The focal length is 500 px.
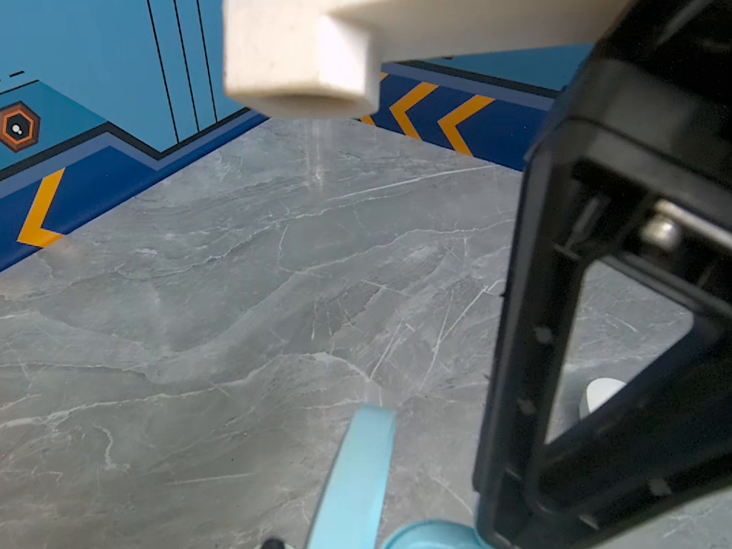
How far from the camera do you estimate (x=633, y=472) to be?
9.9cm

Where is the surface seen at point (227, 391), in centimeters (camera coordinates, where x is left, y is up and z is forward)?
(11.3, -8.7, 38.5)

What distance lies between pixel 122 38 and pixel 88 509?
1.523 ft

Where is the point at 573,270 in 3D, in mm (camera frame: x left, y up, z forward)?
(-34, 1, 88)

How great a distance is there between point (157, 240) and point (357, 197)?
0.768 ft

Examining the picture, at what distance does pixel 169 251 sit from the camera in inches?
19.95

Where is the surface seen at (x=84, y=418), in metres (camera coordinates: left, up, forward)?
(0.218, -0.103, 0.358)

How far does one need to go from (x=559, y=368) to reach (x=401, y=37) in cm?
7.1

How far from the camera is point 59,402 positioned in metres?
0.367

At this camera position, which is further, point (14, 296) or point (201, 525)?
point (14, 296)

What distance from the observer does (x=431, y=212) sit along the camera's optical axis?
1.901 ft

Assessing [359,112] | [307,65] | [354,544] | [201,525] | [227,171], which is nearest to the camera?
[354,544]

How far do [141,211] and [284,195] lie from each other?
0.554 ft

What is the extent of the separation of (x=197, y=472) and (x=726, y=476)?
1.039ft

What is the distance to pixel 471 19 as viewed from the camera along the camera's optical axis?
4.06 inches

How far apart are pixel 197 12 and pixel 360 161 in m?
0.268

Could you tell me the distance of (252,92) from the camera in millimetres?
105

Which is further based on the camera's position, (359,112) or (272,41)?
(359,112)

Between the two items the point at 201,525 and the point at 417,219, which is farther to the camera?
the point at 417,219

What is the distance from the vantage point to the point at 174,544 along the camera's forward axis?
299mm

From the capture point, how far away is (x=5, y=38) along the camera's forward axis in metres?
0.435

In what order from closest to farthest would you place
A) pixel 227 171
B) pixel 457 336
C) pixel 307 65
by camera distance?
pixel 307 65, pixel 457 336, pixel 227 171

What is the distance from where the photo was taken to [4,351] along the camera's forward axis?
15.69 inches
